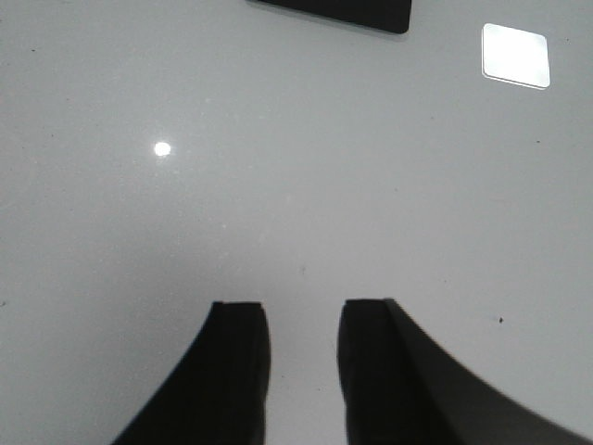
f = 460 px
**What's the camera's distance to point (344, 314)?**
approx. 10.4 cm

**How far off is point (587, 159) from whoever took this picture?**
approx. 41.0 cm

**From the camera's point of view, which is nearer: point (410, 203) or point (510, 61)?**
point (410, 203)

**What's the z-distance of point (484, 417) from the camera?**
approx. 6.7 cm

**What's the distance to point (200, 59) from the camera position?**
approx. 40.6 cm

